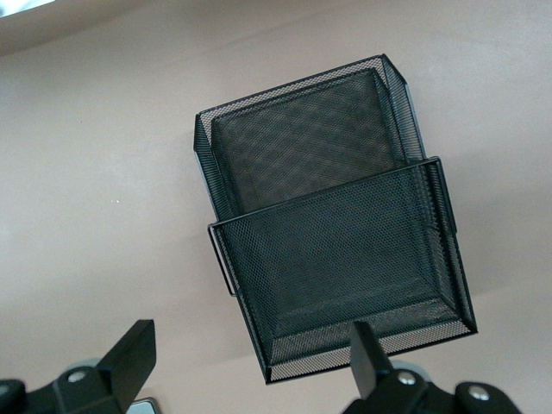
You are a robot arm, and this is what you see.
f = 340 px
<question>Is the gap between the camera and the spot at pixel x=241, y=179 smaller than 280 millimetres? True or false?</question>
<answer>false</answer>
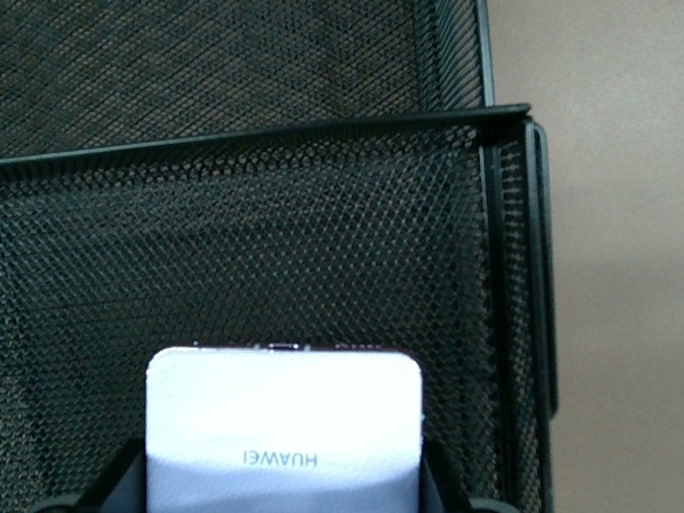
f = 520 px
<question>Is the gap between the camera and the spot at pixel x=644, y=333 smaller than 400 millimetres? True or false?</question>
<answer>true</answer>
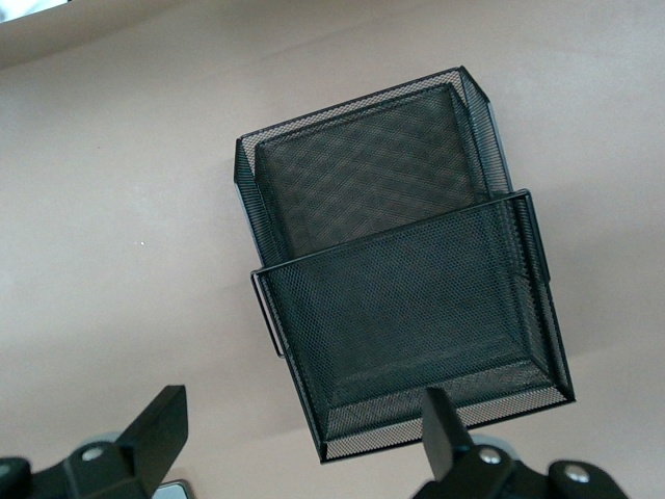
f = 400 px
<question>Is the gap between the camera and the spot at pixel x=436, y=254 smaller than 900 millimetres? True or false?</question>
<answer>true</answer>
